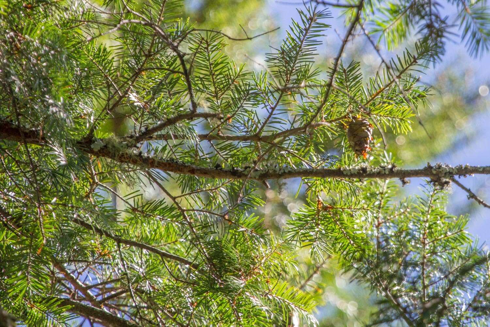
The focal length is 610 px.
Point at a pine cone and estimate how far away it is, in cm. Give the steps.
Location: (360, 136)
Endpoints: (358, 118), (364, 158)
Apparent size = sqrt((364 - 358)**2 + (158 - 118)**2) = 40 px
Real size ~ 6.0 cm
Depth = focal length * real size / apparent size = 610 * 6.0 / 40 = 91.5 cm
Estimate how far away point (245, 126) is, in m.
0.926
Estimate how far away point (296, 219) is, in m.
0.978
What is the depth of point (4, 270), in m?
0.860
